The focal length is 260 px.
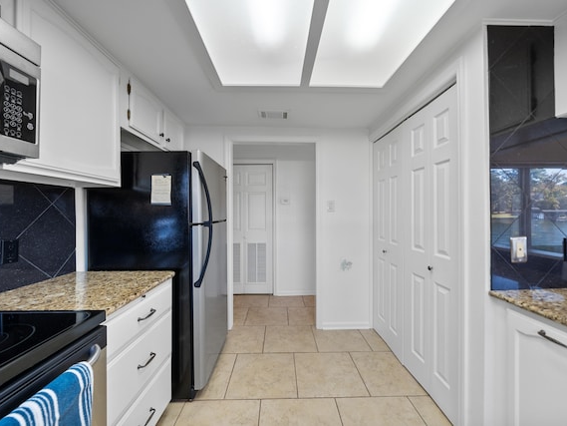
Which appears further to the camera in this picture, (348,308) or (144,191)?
(348,308)

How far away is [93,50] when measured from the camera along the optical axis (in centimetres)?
143

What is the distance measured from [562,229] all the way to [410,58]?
48.1 inches

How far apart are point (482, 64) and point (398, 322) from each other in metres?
1.94

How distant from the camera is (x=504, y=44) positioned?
1276 mm

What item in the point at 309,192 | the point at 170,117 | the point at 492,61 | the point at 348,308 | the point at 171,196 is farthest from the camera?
the point at 309,192

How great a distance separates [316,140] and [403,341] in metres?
2.07

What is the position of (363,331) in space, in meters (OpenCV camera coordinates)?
(0.86, 1.27, 2.79)

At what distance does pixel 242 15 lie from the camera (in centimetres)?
140

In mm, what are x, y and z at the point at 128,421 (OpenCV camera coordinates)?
(-708, 952, 1218)

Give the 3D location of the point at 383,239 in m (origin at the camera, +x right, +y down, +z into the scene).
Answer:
(0.99, 0.27, 2.59)

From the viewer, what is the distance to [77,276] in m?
1.58

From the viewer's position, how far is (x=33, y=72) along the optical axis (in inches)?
37.3

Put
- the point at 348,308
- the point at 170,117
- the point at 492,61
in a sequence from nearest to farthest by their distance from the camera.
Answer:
the point at 492,61, the point at 170,117, the point at 348,308

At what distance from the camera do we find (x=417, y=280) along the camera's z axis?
1.94 meters

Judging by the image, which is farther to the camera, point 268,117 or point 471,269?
point 268,117

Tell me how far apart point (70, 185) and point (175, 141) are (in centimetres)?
117

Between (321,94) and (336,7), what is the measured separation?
2.41ft

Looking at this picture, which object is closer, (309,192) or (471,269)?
(471,269)

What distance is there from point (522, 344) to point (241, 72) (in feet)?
7.25

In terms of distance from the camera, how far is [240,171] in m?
4.07

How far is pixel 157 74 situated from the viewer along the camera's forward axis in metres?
1.78

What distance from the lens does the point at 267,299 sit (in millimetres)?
3844
